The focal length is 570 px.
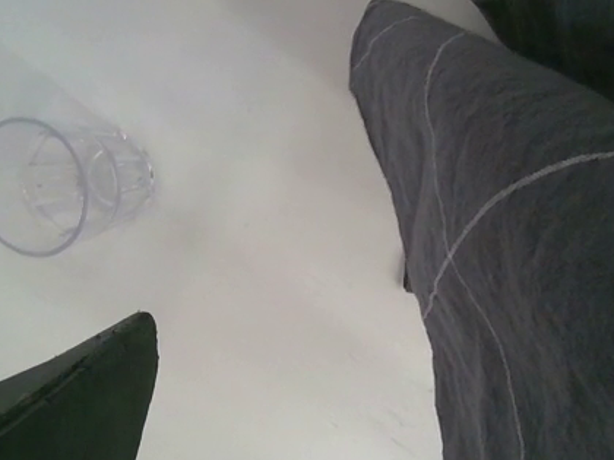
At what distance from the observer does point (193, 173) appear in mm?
416

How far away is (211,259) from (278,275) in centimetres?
5.3

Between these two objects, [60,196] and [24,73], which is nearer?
[60,196]

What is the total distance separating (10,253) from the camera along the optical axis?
1.562 ft

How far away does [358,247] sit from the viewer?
38.9 cm

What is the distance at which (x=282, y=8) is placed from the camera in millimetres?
377

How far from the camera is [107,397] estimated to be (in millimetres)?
116

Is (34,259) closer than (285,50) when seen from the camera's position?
No

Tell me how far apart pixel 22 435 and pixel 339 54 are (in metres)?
0.326

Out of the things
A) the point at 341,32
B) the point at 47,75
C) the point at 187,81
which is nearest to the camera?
the point at 341,32

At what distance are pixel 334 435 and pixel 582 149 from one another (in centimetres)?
37.9

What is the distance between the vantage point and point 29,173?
1.282 ft

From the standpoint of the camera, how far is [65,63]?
43.2 centimetres

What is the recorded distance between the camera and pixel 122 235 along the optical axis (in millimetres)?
443

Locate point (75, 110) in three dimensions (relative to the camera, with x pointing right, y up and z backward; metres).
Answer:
(-0.173, 0.089, -0.436)

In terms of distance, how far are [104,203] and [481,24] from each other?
25.6 centimetres

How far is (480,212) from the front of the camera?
10.2 centimetres

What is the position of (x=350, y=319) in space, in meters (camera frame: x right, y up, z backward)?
(0.031, -0.063, -0.400)

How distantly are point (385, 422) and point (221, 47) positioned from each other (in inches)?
11.33

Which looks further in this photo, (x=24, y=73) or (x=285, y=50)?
(x=24, y=73)

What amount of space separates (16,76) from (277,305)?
265 millimetres

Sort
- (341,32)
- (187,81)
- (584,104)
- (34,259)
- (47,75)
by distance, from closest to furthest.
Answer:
(584,104) < (341,32) < (187,81) < (47,75) < (34,259)

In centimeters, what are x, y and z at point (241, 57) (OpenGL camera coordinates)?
(-4.3, 11.6, -39.1)
